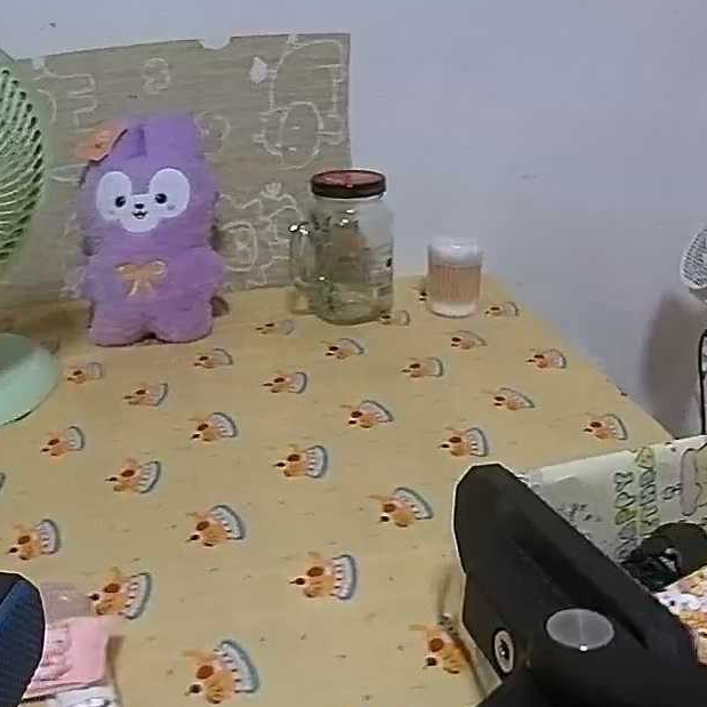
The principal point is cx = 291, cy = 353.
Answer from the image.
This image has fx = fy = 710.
What is the 3D position of the purple plush toy relative to the camera, given as x, y, z in centimetres with axes x right, y down, z forward? -> -14.6, -17.9, 62.7
